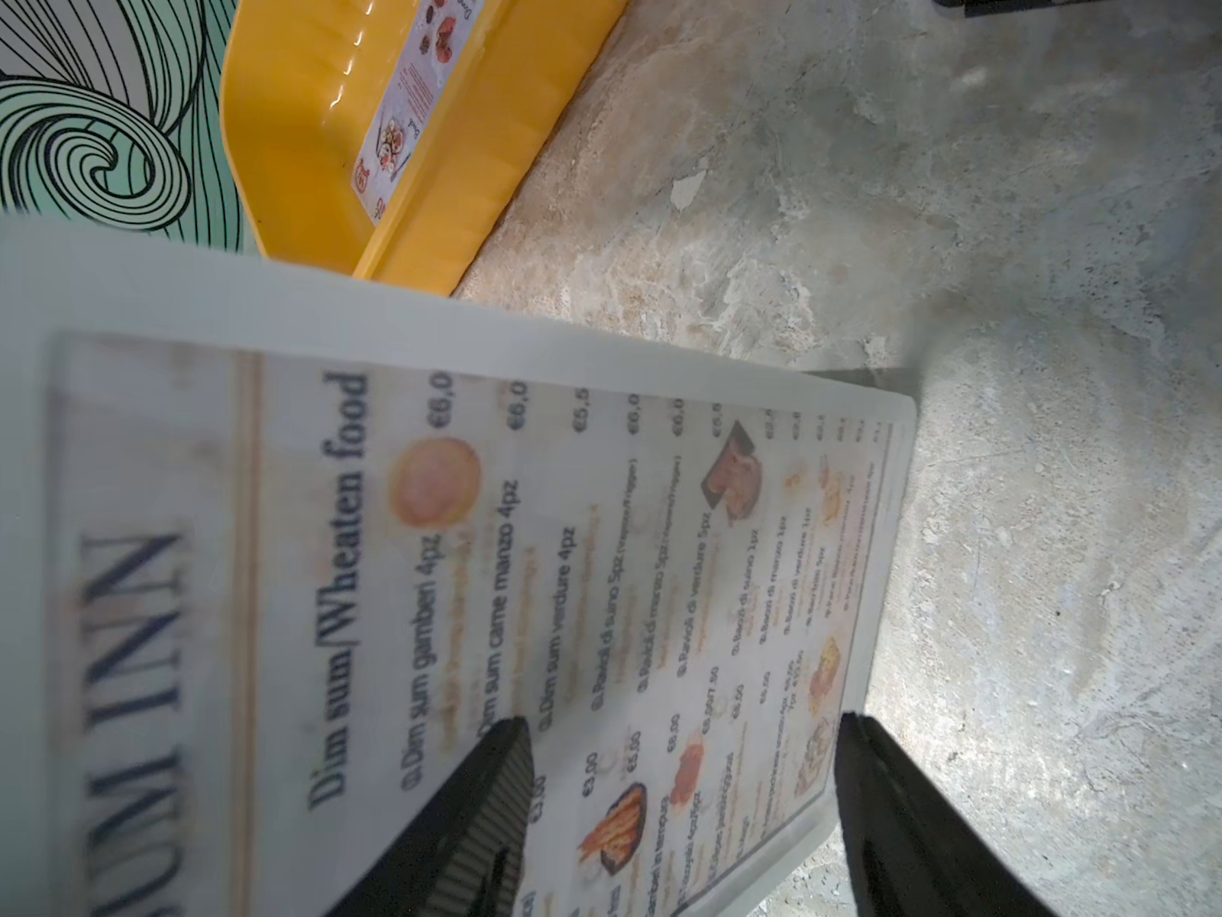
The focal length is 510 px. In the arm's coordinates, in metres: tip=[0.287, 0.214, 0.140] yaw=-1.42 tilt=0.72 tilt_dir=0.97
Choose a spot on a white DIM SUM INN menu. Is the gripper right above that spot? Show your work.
White DIM SUM INN menu: at (364, 558)
Going straight down, the gripper lands at: (821, 619)
Offset right in the image: about -0.027 m
Offset up in the image: about 0.036 m
Image right, in the arm's axes = (cos(yaw), sin(yaw)) = (cos(-1.42), sin(-1.42)) = (0.150, -0.989)
Image up, in the arm's axes = (-sin(yaw), cos(yaw)) = (0.989, 0.150)
Move = offset right * image right + offset up * image up = -0.027 * (0.150, -0.989) + 0.036 * (0.989, 0.150) = (0.032, 0.032) m
New position = tip + move = (0.287, 0.214) + (0.032, 0.032) = (0.319, 0.246) m
Distance to move = sqrt(0.032^2 + 0.032^2) = 0.045 m
Lined up (within 0.02 m)? 0.045 >= 0.02, so no
